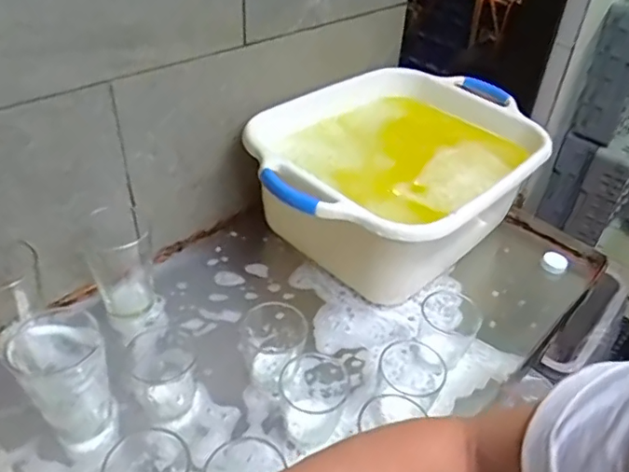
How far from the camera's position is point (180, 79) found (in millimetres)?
762

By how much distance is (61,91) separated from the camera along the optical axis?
655 mm

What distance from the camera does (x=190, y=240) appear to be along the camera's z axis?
92.5 cm

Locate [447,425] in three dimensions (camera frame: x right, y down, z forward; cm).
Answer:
(8.9, 12.6, 36.7)

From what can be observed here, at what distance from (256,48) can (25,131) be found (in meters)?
0.338

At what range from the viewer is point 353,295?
0.827 metres

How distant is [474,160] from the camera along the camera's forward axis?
883 mm

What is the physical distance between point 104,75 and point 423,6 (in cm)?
186.1

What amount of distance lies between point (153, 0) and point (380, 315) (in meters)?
0.507

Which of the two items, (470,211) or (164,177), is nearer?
(470,211)

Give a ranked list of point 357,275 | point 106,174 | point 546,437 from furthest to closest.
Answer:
point 357,275, point 106,174, point 546,437

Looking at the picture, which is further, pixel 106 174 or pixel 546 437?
pixel 106 174

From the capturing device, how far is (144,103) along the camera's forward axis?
73.7cm

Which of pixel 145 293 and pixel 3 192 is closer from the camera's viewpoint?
pixel 3 192

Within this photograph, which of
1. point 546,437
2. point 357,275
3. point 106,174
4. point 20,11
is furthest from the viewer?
point 357,275

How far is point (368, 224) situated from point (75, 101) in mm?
370

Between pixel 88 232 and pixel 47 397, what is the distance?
23.9 cm

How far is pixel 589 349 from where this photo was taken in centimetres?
112.4

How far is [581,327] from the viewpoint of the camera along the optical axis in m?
1.299

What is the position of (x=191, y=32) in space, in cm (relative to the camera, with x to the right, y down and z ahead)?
(-15.8, -26.4, 74.0)

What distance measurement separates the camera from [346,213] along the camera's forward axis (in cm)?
68.8

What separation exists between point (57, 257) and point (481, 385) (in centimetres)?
57.6

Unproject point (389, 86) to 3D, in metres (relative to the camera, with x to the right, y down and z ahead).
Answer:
(0.146, -0.291, 1.083)
